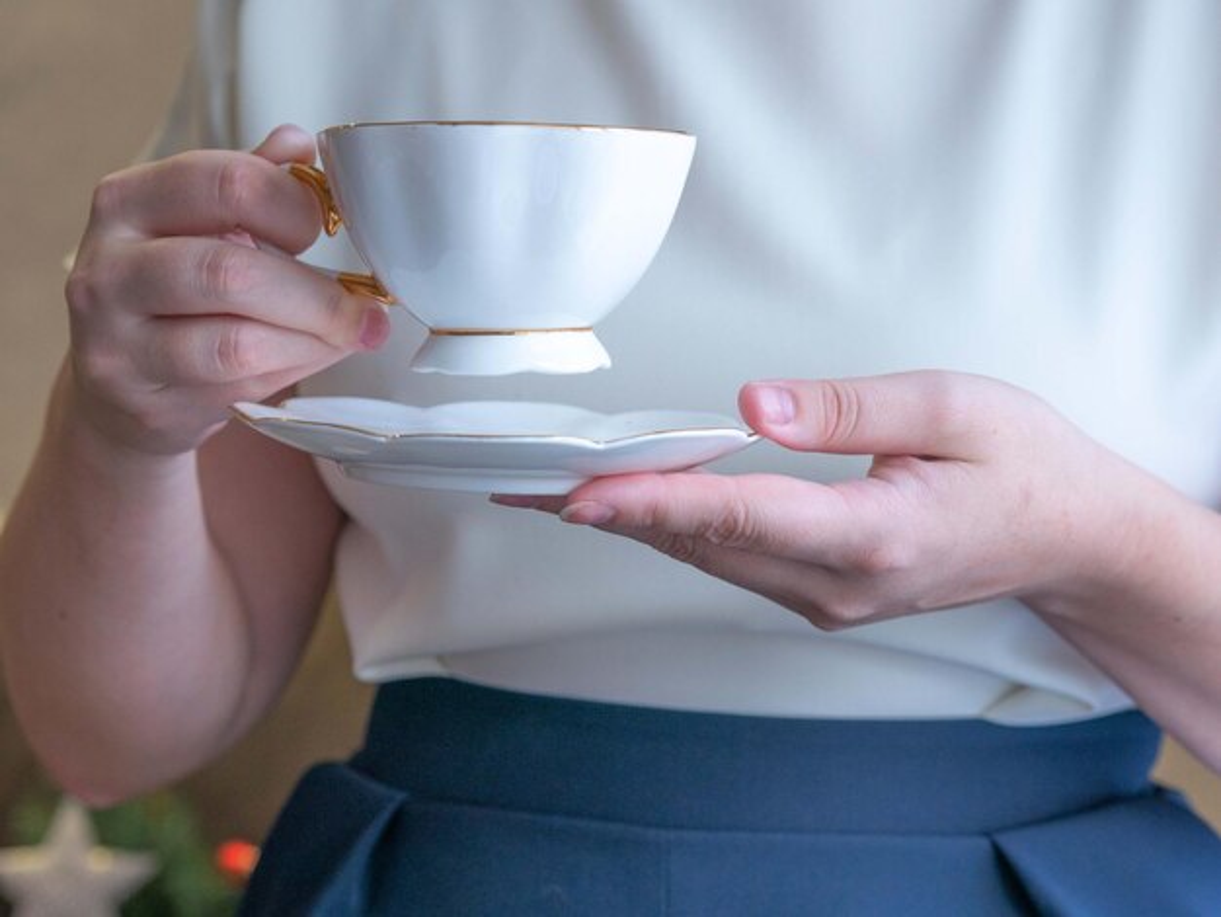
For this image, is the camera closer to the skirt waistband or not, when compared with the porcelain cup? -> no
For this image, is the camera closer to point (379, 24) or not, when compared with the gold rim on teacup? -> no
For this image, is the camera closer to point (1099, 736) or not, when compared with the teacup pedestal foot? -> no
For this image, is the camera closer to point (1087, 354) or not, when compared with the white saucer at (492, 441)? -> no
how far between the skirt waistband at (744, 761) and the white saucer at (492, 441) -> Straight-line distance, the skirt waistband at (744, 761) to the white saucer at (492, 441): 263 mm.
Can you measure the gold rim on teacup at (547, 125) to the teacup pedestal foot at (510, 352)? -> Going straight from the gold rim on teacup at (547, 125) to the teacup pedestal foot at (510, 352) covers 78 mm.
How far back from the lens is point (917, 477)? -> The camera is separated from point (917, 477) by 785 mm.
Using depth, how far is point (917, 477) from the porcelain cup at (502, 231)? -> From point (917, 477) to the porcelain cup at (502, 231) it is 137 mm.
